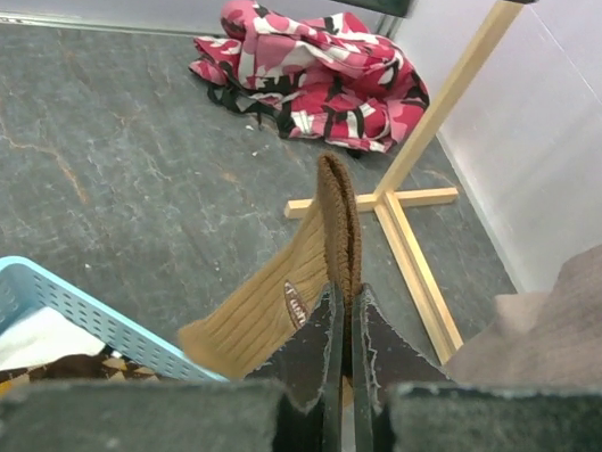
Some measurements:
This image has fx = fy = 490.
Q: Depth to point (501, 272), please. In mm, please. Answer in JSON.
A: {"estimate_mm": 693}
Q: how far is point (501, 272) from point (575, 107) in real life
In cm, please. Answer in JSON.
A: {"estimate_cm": 24.7}
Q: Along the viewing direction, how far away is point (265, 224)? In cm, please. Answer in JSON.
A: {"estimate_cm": 62.5}
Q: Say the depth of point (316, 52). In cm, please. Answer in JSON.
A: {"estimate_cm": 66.7}
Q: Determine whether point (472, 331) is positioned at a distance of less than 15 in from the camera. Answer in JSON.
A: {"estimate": false}
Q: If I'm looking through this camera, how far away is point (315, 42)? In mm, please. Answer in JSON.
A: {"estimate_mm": 664}
